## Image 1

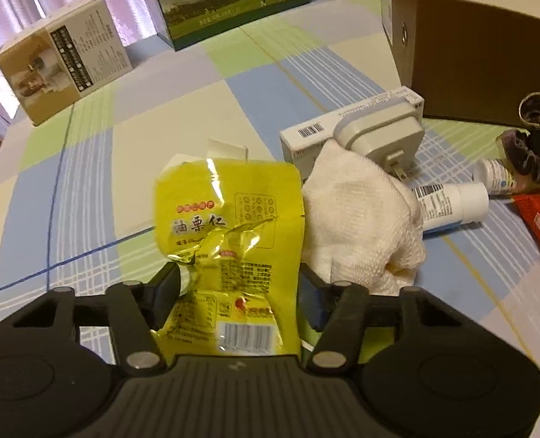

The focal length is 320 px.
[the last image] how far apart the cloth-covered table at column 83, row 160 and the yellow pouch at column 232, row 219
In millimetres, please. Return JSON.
{"estimate_mm": 249}
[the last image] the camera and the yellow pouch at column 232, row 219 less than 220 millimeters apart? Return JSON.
{"estimate": true}
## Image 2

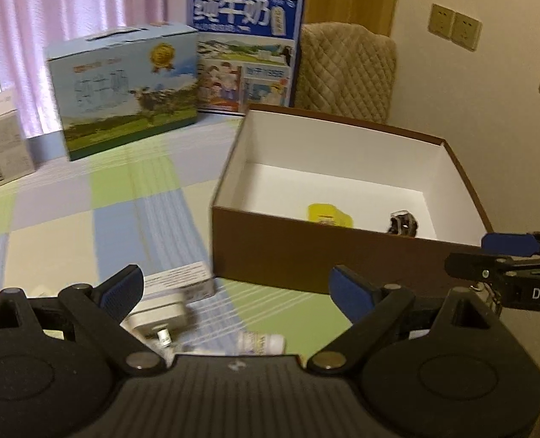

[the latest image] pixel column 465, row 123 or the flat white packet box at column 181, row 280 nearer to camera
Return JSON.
{"estimate": "flat white packet box at column 181, row 280"}
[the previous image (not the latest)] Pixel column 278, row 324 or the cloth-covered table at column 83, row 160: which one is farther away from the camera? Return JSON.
{"estimate": "cloth-covered table at column 83, row 160"}
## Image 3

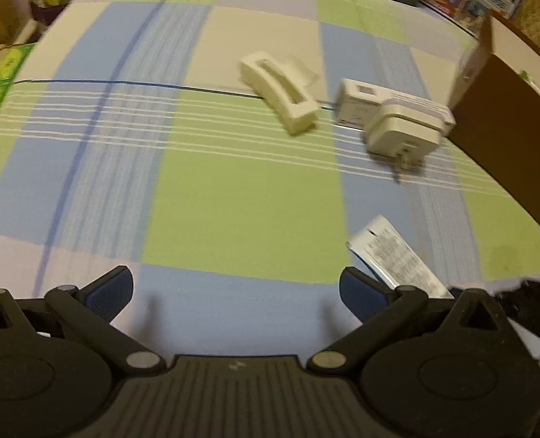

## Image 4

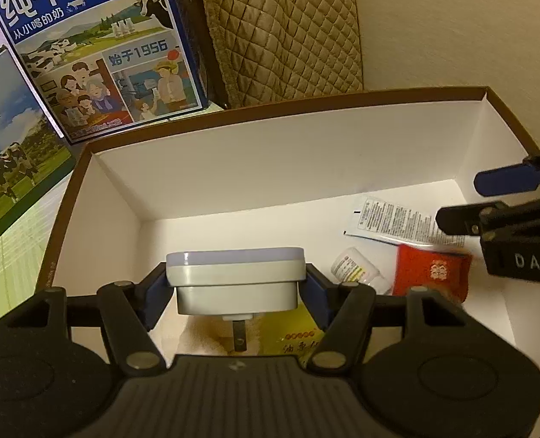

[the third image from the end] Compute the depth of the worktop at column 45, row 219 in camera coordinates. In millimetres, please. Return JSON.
{"estimate_mm": 397}
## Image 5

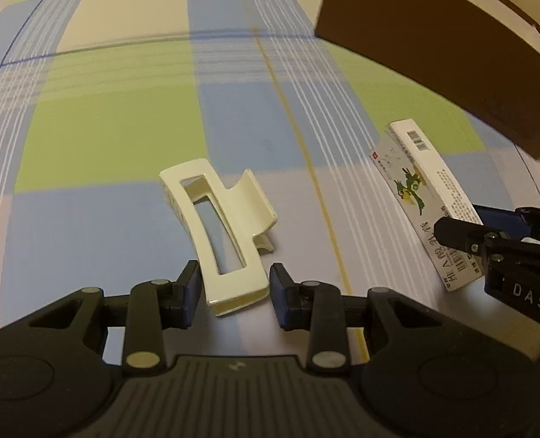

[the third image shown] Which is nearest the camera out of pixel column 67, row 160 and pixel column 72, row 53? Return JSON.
{"estimate": "pixel column 67, row 160"}
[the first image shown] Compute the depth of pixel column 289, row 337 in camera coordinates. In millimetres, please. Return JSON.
{"estimate_mm": 142}
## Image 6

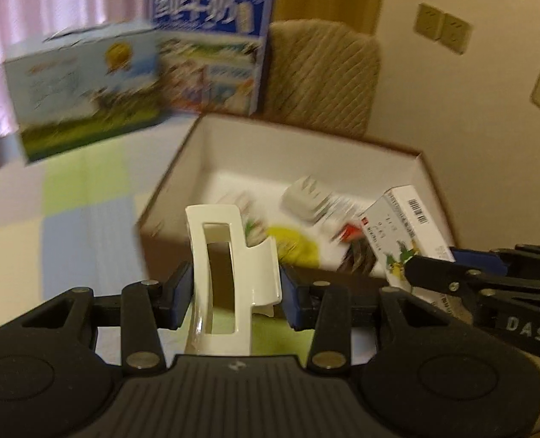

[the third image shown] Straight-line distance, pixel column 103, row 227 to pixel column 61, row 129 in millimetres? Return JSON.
{"estimate_mm": 111}
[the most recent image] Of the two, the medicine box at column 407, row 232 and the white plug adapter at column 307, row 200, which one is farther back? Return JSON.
{"estimate": "white plug adapter"}
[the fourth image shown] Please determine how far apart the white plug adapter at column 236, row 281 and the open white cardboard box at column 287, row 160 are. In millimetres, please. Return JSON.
{"estimate_mm": 151}
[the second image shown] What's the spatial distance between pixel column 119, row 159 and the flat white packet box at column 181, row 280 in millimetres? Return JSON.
{"estimate_mm": 306}
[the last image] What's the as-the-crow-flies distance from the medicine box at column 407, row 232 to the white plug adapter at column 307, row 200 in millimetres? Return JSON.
{"estimate_mm": 268}
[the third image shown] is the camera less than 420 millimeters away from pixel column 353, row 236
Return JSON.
{"estimate": true}
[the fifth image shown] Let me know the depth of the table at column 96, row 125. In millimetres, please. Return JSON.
{"estimate_mm": 211}
